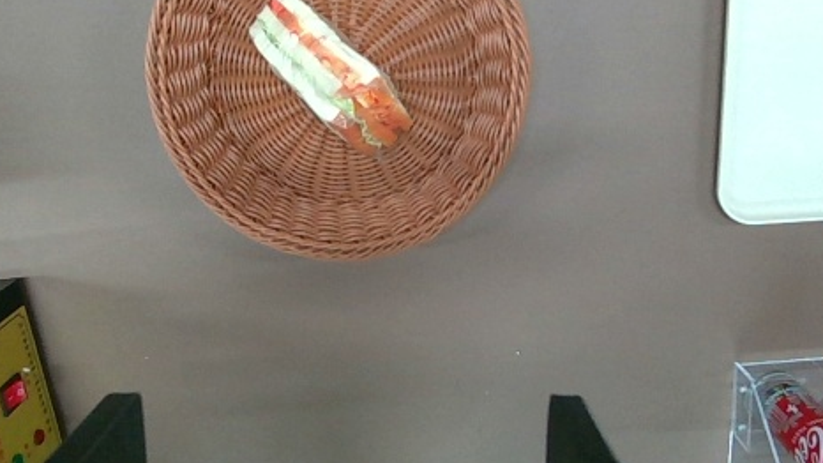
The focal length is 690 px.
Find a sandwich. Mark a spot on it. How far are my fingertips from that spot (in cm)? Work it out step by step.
Where the fingertips would meet: pixel (351, 405), depth: about 16.3 cm
Sandwich: pixel (329, 69), depth: about 46.7 cm
Forward = object depth - fingertip depth = 46.7 - 16.3 = 30.4 cm
Right of the fingertips: about -3.7 cm
Down from the fingertips: about -13.1 cm
Distance = sqrt(forward^2 + right^2 + down^2) = sqrt(30.4^2 + (-3.7)^2 + (-13.1)^2) = 33.3 cm
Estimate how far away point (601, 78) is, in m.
0.572
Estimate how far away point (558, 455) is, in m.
0.136
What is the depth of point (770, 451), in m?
0.634
